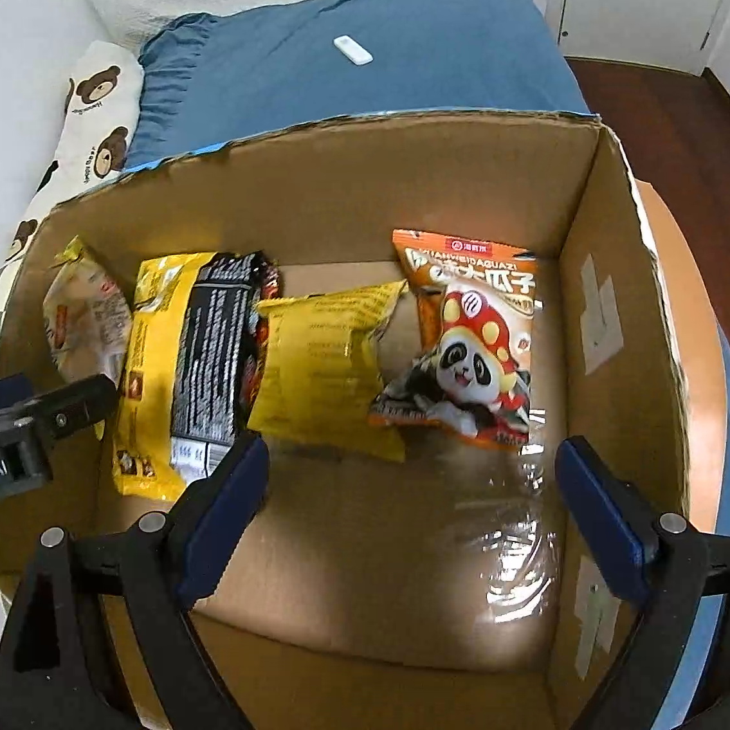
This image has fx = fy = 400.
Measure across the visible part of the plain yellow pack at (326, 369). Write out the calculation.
Actual size ≈ 7.2 cm
Opposite edges: (326, 444), (327, 294)
Size in the image = √((327 - 326)² + (444 - 294)²) = 150 px
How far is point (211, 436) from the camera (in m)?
0.185
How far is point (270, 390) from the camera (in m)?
0.176
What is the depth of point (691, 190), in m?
1.090
